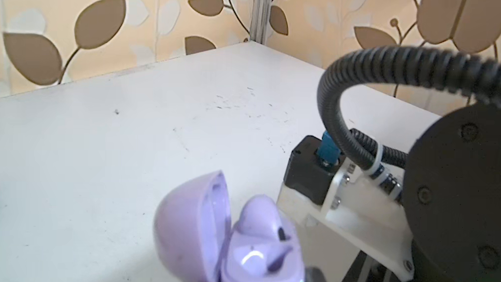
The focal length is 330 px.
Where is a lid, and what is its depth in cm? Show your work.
Pixel: (192, 215)
Edge pixels: (154, 229), (229, 229)
Span in pixels = 229 − 154 = 75 px
Physical span ≈ 1.9 cm
Distance from the camera = focal length × physical span ÷ span in pixels = 330 × 1.9 ÷ 75 = 8.4 cm
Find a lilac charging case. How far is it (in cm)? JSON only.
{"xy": [249, 256], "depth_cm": 8.1}
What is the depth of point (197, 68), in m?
0.687
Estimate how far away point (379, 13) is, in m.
0.737
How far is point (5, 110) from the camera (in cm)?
47.0
